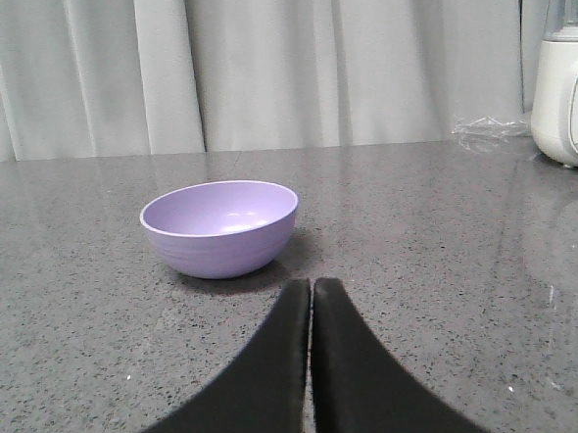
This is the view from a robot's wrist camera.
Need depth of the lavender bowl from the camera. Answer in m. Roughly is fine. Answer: 0.47 meters
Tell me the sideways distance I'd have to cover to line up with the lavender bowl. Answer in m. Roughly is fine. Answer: 0.05 meters to the left
